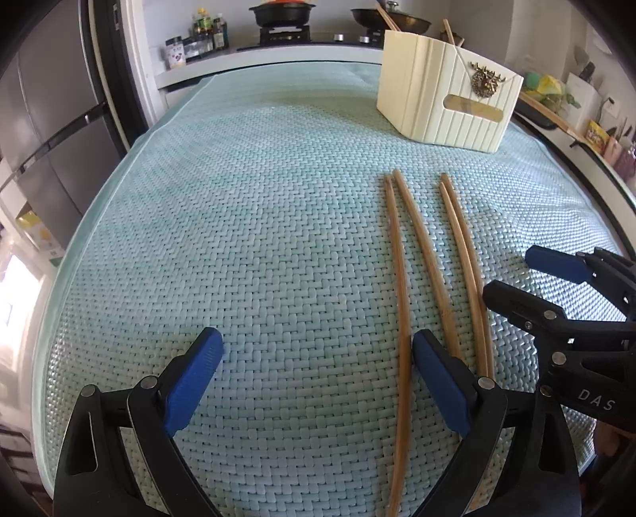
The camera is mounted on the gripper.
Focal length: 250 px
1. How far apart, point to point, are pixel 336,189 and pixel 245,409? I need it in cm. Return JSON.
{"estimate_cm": 15.9}
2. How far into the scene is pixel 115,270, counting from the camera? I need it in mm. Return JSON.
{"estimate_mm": 139}
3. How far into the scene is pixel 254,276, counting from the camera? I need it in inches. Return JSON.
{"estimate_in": 5.4}
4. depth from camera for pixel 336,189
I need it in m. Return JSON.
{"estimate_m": 0.182}
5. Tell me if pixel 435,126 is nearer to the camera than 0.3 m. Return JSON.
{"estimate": true}
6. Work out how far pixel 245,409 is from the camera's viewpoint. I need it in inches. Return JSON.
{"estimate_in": 3.7}
